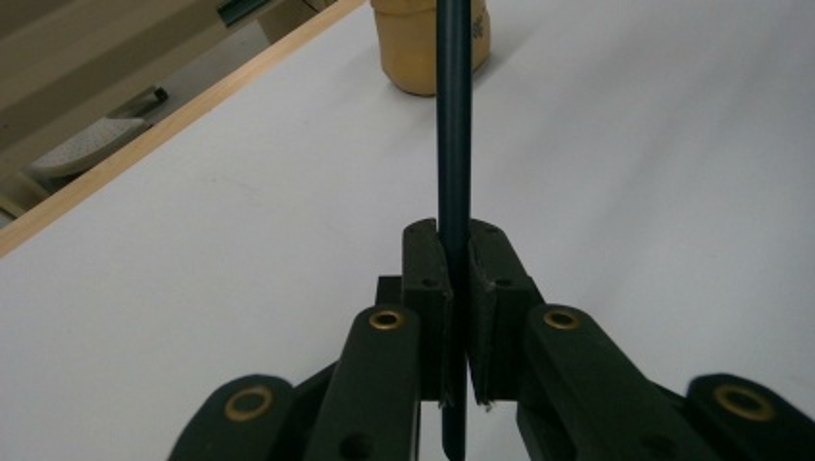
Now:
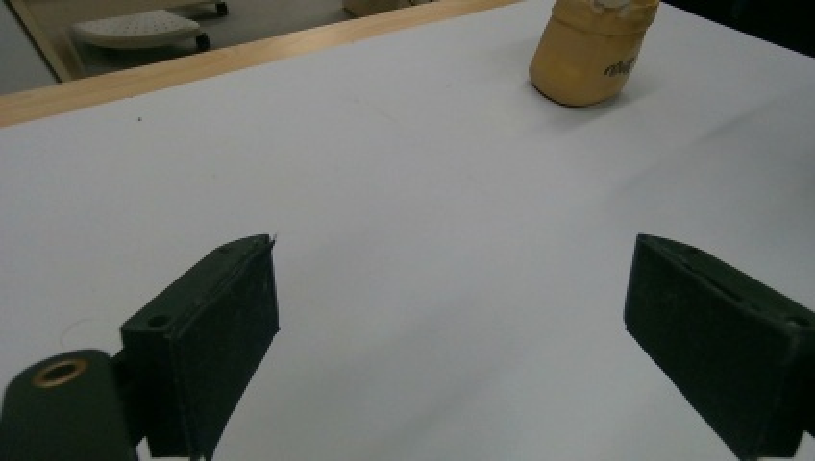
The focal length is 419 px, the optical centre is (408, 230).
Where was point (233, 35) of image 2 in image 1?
hidden
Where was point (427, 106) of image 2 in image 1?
[286, 156]
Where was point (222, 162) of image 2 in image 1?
[79, 308]
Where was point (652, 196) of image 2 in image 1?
[536, 172]
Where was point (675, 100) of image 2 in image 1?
[553, 39]
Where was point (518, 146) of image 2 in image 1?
[383, 167]
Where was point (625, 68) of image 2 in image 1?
[477, 31]
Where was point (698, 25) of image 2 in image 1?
out of view
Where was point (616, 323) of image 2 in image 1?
hidden
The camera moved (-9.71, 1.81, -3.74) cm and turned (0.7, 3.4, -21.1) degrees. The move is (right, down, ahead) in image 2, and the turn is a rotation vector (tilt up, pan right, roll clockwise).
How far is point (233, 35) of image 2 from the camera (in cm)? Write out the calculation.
In image 1: hidden, so can't triangulate
Estimated depth: about 174.9 cm
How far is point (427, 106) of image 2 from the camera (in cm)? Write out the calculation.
In image 1: (286, 156)
Lens distortion: small
Corrected for the turn = (286, 156) rotated by (-0.7, -3.4, 21.1) degrees = (294, 116)
Shift in x = 294 - 427 = -133 px
Pixels from centre = 294 - 408 = -114 px
Depth = (focal length * move right - pixels from centre * move ahead) / shift = (419 * (-9.71) - (-114) * (-3.74)) / (-133) = (-4068.49 - 426.36) / (-133) = -4494.85 / (-133) = 33.8 cm
